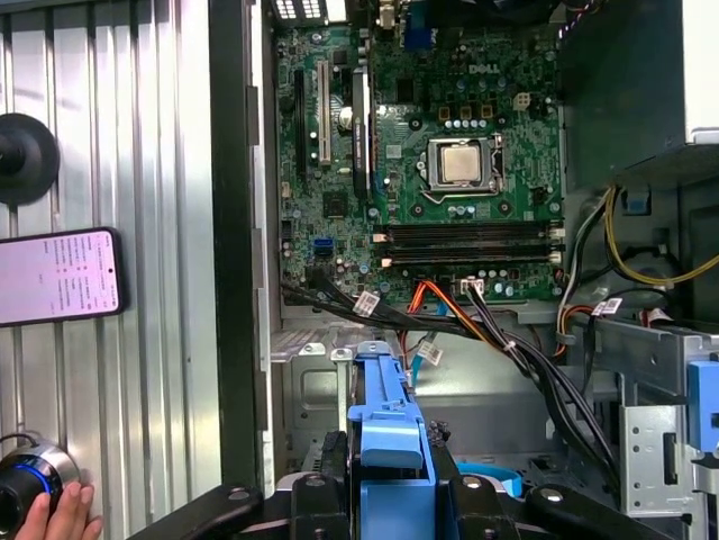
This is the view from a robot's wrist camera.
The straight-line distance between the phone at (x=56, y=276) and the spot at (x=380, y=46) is 35.4 centimetres.
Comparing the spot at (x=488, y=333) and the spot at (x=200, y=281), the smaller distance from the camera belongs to the spot at (x=488, y=333).
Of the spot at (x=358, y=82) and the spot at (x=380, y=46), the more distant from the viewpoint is the spot at (x=380, y=46).
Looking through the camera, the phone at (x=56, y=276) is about 39.6 centimetres away.
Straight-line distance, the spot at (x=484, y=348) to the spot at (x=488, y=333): 7.4 centimetres.
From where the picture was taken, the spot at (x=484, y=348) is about 40.1 centimetres away.
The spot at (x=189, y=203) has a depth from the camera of 40.5 centimetres.
